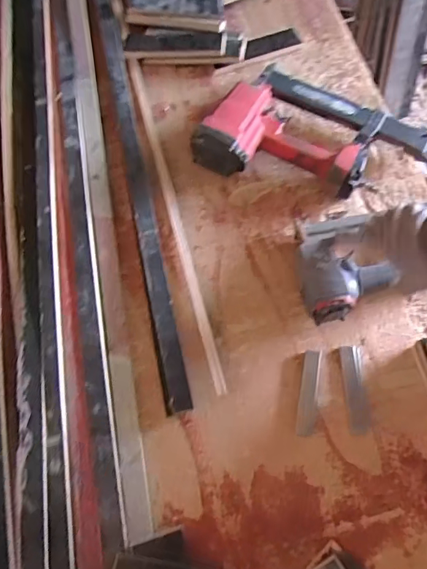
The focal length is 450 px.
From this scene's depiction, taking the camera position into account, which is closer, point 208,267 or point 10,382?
point 10,382

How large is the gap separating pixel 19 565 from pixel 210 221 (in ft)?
1.669

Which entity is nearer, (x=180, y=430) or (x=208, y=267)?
(x=180, y=430)

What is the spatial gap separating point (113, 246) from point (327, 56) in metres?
0.560

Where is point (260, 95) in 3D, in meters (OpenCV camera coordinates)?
(0.078, -0.313, 0.744)

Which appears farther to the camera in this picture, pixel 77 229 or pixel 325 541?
pixel 77 229

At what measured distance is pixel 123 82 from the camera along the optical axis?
0.792 metres

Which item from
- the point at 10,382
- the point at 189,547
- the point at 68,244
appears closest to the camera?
the point at 189,547

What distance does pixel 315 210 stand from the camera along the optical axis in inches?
28.41

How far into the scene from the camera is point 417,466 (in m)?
0.571

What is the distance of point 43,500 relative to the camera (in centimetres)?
52.3

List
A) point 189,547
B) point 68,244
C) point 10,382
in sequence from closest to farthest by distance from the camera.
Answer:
1. point 189,547
2. point 10,382
3. point 68,244

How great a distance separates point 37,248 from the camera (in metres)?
0.653

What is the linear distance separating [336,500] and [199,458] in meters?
0.179

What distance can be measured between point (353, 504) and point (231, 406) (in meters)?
0.190

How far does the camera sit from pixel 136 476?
55.9cm

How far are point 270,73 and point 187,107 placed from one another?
158 mm

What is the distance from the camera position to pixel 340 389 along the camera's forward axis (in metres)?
0.606

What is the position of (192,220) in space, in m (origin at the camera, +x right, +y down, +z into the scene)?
(-0.032, -0.101, 0.708)

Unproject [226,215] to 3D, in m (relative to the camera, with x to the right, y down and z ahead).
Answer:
(0.020, -0.110, 0.714)

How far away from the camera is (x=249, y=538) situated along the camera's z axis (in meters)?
0.541

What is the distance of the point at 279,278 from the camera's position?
670mm

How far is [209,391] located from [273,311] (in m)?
0.149
